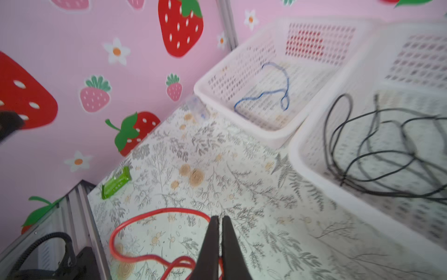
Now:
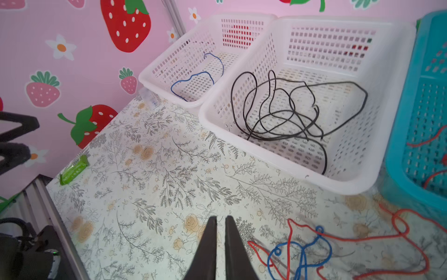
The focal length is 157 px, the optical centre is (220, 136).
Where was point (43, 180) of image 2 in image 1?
[85, 186]
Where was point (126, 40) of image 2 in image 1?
[178, 45]
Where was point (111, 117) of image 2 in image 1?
[154, 124]
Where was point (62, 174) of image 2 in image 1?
[103, 185]
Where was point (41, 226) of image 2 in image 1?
[80, 243]
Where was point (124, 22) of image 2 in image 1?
[178, 26]
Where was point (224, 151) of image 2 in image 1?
[301, 195]
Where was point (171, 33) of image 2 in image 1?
[220, 38]
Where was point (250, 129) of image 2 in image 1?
[341, 171]
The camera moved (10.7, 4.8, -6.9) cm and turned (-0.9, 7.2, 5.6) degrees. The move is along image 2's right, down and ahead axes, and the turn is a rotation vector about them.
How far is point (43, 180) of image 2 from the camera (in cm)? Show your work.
In image 1: (85, 186)
Lens distortion: small
With the camera's turn undone = (85, 186) rotated by (0.9, -7.2, -5.6) degrees = (54, 205)
Shift in y = 205 − 180 = 25 px
Pixels from centre = 205 − 136 = 69 px
Depth = (focal length × move down − pixels from centre × move ahead) / shift = (157 × 4.8 − 69 × (-6.9)) / 25 = (753.6 − (-476.1)) / 25 = 1229.7 / 25 = 49.2 cm
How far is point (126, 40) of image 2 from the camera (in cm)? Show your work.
In image 1: (178, 45)
Lens distortion: small, but non-square pixels can throw off triangulation
Depth ≈ 57.1 cm
